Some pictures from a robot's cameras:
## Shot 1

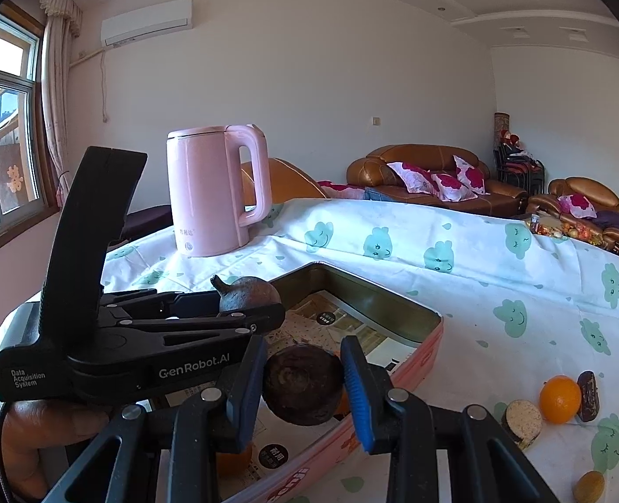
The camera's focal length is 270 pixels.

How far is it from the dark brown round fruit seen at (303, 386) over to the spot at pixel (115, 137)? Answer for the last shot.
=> ~8.0 feet
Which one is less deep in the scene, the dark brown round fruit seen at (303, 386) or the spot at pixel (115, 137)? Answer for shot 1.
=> the dark brown round fruit seen at (303, 386)
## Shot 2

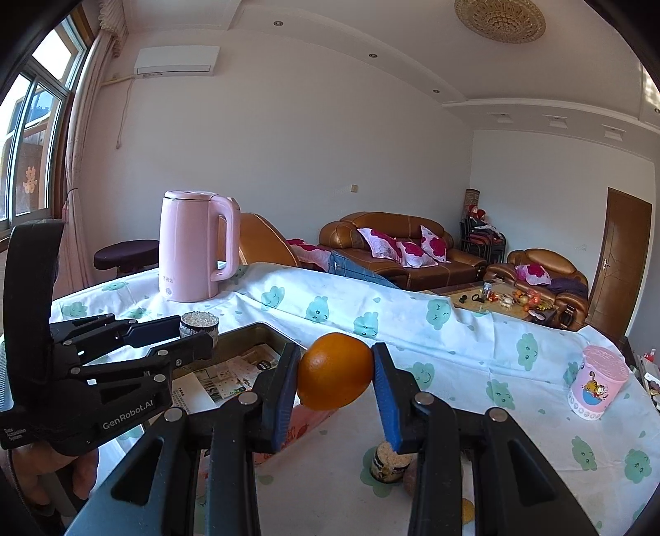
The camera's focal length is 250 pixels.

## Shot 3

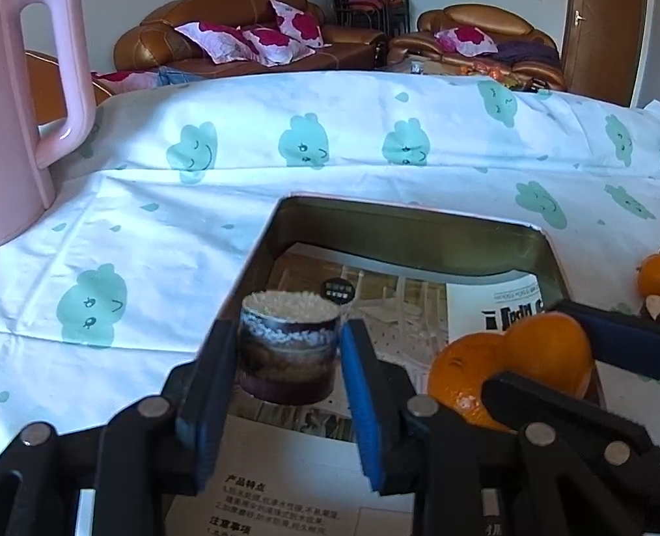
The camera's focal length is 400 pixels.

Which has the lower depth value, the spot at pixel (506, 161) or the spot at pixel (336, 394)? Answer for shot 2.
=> the spot at pixel (336, 394)
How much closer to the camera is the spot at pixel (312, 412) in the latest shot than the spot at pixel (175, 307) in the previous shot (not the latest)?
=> 0.8 feet
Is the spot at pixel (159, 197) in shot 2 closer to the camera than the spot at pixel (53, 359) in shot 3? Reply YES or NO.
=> NO
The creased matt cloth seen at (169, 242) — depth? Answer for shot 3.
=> ~0.8 feet
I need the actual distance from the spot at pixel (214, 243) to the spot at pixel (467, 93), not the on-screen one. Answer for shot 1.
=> ~13.2 feet
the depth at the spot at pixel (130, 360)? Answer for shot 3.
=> ~0.6 feet
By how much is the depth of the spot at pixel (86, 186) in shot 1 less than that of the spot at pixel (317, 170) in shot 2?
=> 7.7 feet
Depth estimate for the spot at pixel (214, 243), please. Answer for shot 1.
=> ~1.4 feet
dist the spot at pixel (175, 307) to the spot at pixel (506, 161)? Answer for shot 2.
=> ~15.5 feet
